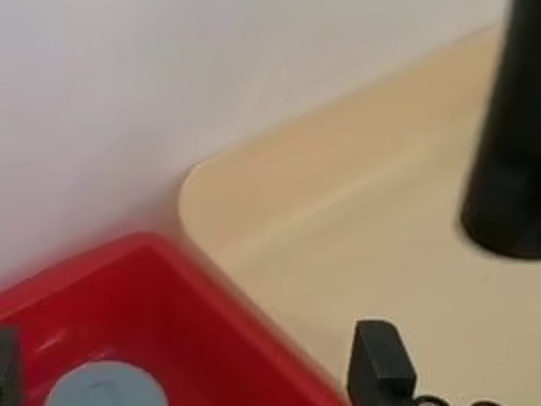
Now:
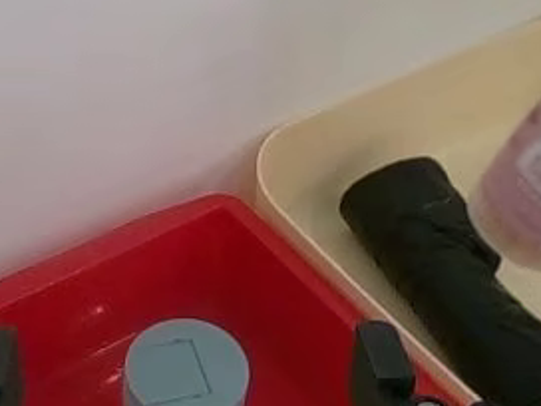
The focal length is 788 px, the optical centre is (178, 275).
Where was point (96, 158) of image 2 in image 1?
[13, 205]
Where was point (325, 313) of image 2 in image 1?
[245, 347]
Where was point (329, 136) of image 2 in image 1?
[250, 170]
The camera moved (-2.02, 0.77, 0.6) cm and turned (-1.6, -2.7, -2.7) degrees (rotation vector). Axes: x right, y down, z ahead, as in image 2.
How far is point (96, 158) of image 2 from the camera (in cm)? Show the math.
Match in image 1: (13, 205)
Lens distortion: small
With the camera's turn undone = (13, 205) rotated by (1.6, 2.7, 2.7) degrees = (55, 177)
Shift in x = 55 - 96 = -41 px
Pixels from centre = 55 - 178 = -123 px
Depth = (focal length × move right - pixels from centre × move ahead) / shift = (788 × (-2.02) - (-123) × 0.6) / (-41) = (-1591.76 - (-73.8)) / (-41) = -1517.96 / (-41) = 37.0 cm
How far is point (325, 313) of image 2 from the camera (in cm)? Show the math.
Match in image 1: (245, 347)
Lens distortion: small
With the camera's turn undone = (245, 347) rotated by (1.6, 2.7, 2.7) degrees = (279, 329)
Shift in x = 279 - 325 = -46 px
Pixels from centre = 279 - 178 = 101 px
Depth = (focal length × move right - pixels from centre × move ahead) / shift = (788 × (-2.02) - 101 × 0.6) / (-46) = (-1591.76 - 60.6) / (-46) = -1652.36 / (-46) = 35.9 cm
